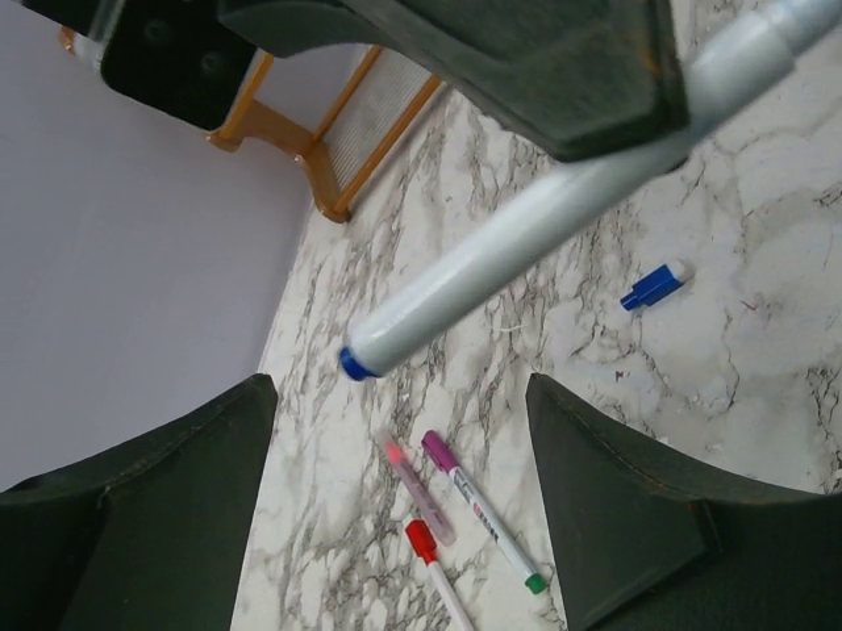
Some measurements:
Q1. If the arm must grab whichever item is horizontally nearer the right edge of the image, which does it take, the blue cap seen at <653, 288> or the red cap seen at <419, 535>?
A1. the blue cap

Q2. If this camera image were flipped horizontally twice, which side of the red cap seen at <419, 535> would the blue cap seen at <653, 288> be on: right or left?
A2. right

